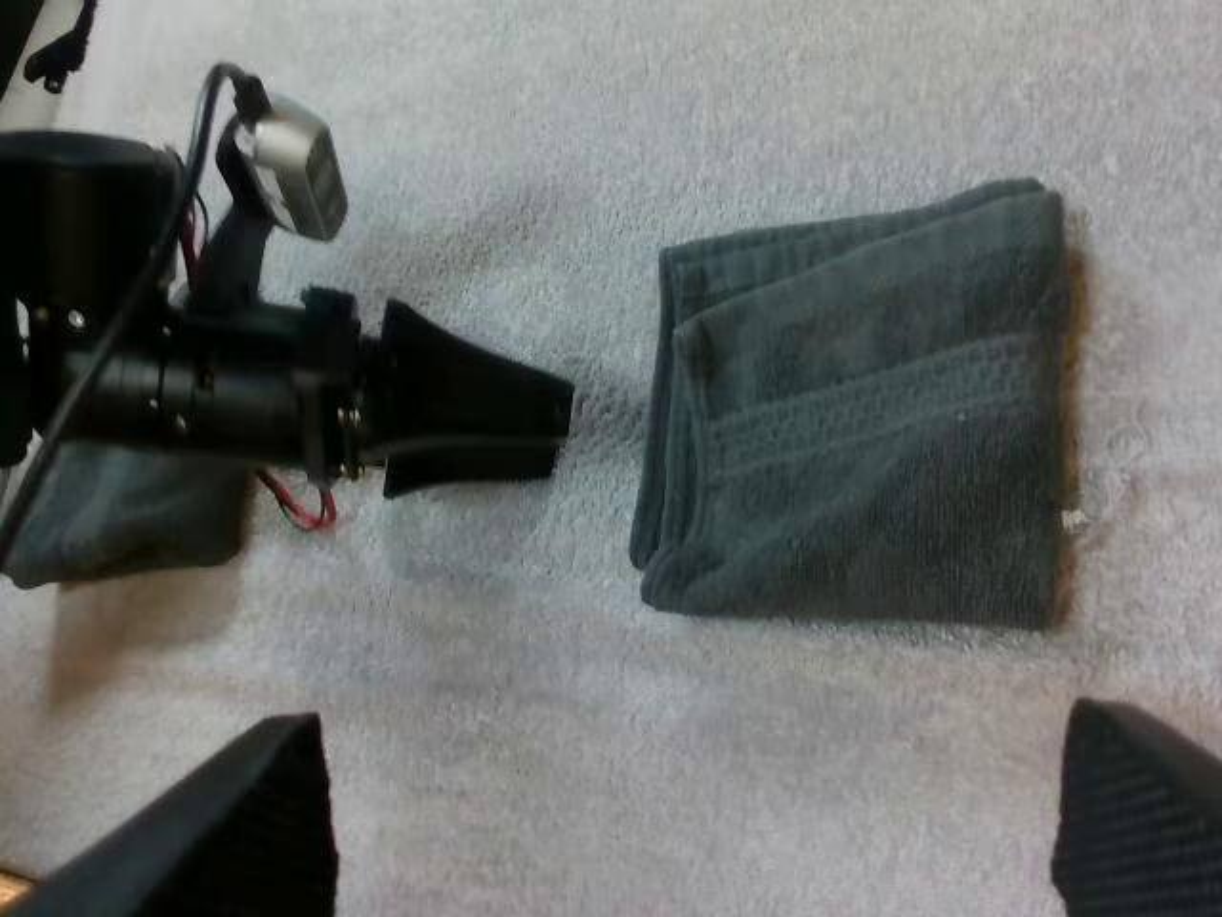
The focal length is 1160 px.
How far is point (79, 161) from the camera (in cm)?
33.3
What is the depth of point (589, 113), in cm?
51.9
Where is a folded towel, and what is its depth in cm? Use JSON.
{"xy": [869, 409], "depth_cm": 40.4}
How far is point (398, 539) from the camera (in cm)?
50.7
